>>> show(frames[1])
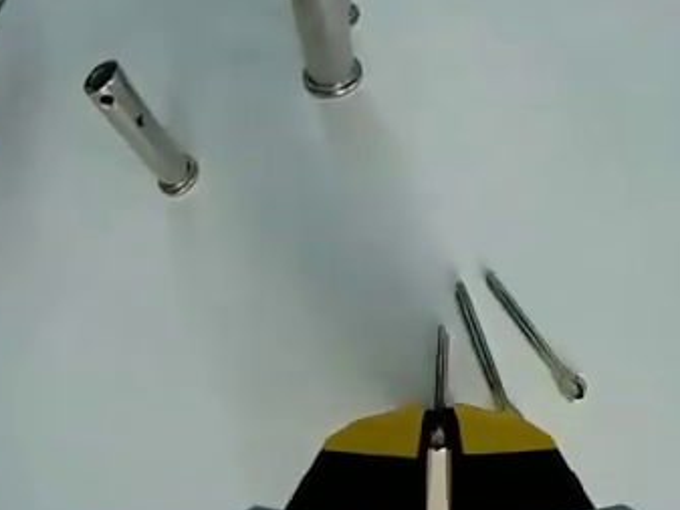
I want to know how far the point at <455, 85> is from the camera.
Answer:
approx. 0.166m
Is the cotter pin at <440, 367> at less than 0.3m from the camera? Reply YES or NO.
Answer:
YES
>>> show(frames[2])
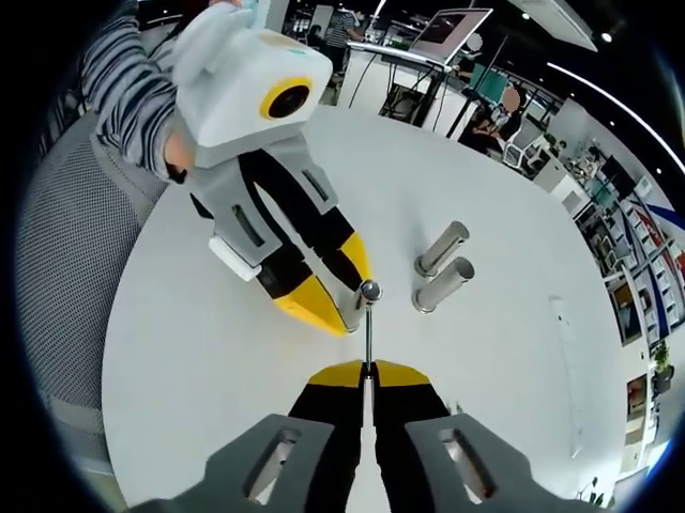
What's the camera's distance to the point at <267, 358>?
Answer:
approx. 0.145m
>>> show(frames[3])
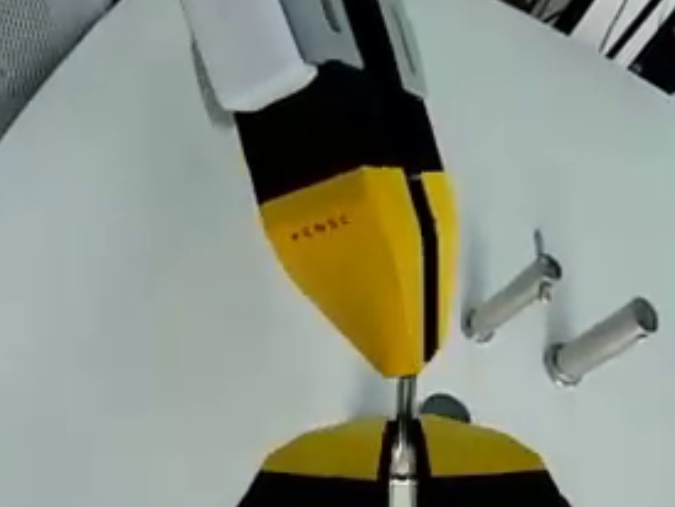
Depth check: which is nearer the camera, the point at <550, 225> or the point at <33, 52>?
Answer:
the point at <33, 52>
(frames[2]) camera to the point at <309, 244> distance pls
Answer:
approx. 0.147m
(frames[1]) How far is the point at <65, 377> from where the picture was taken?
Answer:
approx. 0.146m
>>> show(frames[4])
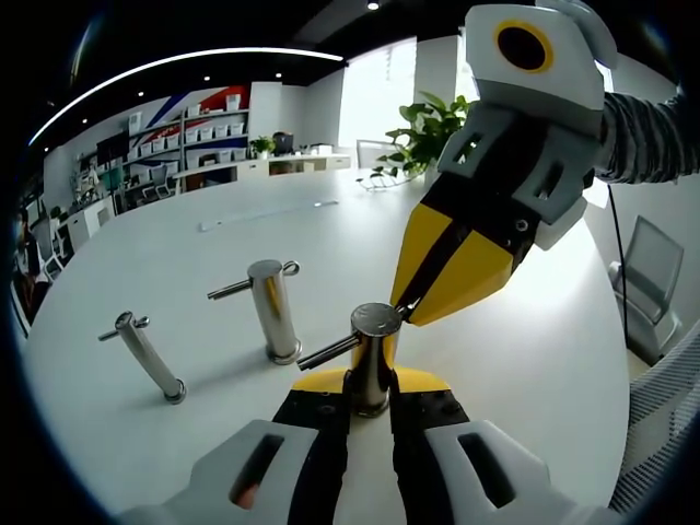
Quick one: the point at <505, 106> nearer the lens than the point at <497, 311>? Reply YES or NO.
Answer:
YES
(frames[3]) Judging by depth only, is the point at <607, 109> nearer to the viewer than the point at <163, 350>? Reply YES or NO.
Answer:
NO
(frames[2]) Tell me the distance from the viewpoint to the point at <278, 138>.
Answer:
approx. 0.118m
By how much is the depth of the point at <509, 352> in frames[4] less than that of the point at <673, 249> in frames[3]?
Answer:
0.213m
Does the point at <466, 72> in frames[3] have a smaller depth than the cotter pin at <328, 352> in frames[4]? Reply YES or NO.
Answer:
NO
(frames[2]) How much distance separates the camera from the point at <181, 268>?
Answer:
approx. 0.158m
